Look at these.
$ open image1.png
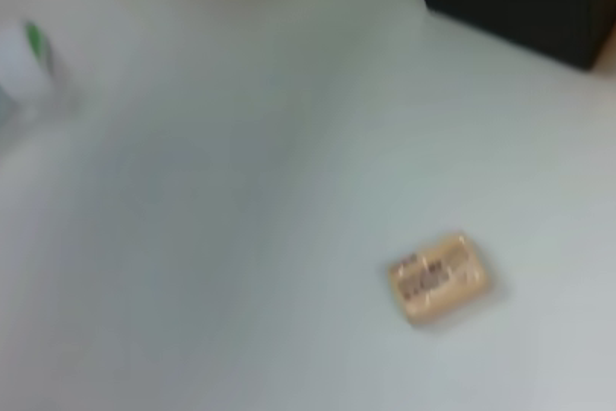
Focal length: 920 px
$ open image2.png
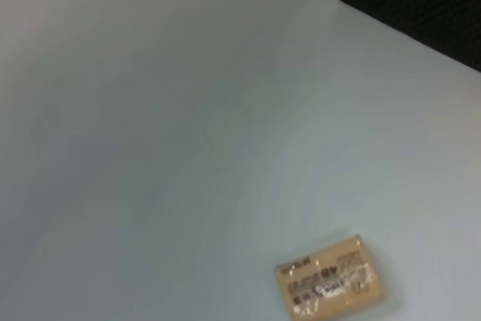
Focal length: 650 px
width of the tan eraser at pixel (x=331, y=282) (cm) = 2
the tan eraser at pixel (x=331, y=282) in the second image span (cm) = 3
